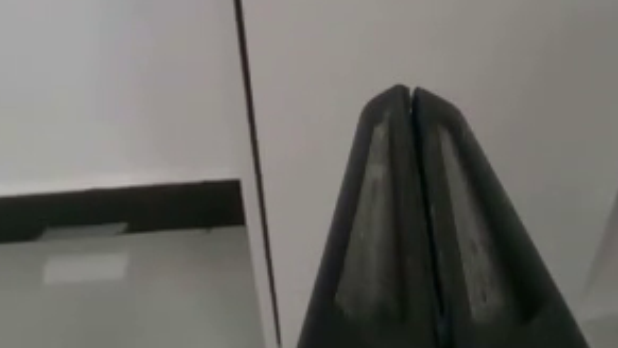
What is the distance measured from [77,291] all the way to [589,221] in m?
0.554

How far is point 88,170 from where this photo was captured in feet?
2.620

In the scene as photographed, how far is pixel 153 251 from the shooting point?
0.836m

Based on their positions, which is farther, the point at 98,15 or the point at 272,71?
the point at 98,15

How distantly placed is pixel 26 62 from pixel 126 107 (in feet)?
0.346

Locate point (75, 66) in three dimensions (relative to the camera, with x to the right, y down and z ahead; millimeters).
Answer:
(-234, -109, 709)

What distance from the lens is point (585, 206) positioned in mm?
516

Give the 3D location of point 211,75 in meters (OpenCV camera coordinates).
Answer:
(-0.101, -0.104, 0.726)

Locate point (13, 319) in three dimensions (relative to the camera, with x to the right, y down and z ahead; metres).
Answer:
(-0.317, 0.156, 0.776)

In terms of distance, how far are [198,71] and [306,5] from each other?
33.1 cm

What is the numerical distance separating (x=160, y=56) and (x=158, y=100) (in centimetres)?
5.5

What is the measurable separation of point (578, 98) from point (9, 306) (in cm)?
63.8

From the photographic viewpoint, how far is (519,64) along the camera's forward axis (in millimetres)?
433

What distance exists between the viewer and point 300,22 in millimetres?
420

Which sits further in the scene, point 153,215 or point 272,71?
point 153,215

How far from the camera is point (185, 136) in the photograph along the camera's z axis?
0.778 m

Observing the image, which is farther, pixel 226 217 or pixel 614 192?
pixel 226 217

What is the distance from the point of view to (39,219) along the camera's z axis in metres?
0.830

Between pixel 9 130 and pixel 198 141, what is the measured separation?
197 millimetres

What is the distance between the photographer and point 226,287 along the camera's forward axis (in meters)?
0.798

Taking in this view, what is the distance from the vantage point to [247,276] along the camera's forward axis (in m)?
0.803
